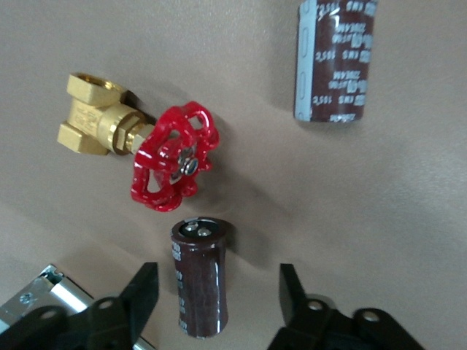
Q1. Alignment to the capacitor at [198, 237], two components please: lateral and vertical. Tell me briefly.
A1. Move 9 millimeters to the left and 33 millimeters up.

